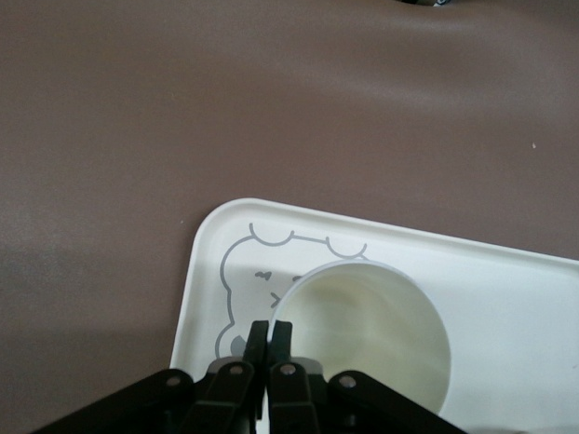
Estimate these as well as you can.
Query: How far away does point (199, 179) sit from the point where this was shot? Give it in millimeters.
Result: ~225 mm
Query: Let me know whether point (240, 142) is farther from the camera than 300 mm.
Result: no
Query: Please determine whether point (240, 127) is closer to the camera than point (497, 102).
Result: yes
